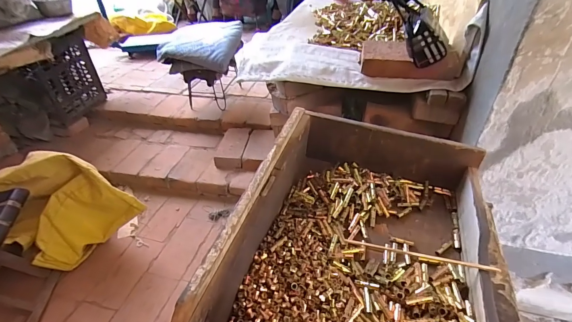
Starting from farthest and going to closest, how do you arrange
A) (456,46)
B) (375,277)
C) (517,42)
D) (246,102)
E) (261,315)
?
1. (246,102)
2. (456,46)
3. (517,42)
4. (375,277)
5. (261,315)

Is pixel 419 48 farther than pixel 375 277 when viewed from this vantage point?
Yes

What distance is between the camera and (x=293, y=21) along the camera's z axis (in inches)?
46.98

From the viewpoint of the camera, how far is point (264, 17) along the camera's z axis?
7.778ft

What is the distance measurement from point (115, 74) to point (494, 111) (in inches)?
72.08

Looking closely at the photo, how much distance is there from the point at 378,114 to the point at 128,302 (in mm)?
867

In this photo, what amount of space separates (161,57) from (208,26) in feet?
0.999

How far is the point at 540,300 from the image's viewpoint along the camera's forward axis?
2.641 feet

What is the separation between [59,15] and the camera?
4.234ft

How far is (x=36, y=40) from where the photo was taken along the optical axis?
110.8cm

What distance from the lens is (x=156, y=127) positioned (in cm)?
144.1

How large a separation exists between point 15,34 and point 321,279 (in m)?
1.301

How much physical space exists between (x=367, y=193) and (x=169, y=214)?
0.794m

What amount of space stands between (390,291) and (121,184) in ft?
3.614

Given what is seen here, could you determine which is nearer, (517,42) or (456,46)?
(517,42)

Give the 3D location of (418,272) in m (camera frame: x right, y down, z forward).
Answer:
(0.203, 0.171, 0.478)

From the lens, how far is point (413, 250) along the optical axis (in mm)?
523

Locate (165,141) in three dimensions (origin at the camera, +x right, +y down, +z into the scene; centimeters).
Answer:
(-53.9, -8.9, 139.5)

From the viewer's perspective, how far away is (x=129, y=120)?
1448 mm

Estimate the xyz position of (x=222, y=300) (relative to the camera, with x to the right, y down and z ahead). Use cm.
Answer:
(-7.3, 16.3, 36.3)

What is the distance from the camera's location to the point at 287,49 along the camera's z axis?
2.955ft

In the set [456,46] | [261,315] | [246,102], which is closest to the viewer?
[261,315]

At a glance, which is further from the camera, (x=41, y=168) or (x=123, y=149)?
(x=123, y=149)
